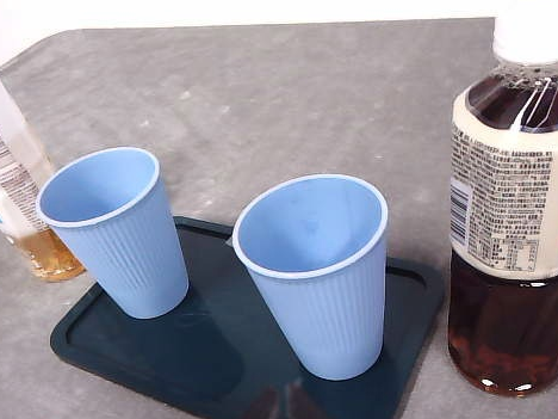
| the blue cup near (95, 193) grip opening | 7.4 centimetres |
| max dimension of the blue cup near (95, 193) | 11.9 centimetres |
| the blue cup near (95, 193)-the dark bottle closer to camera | the dark bottle |
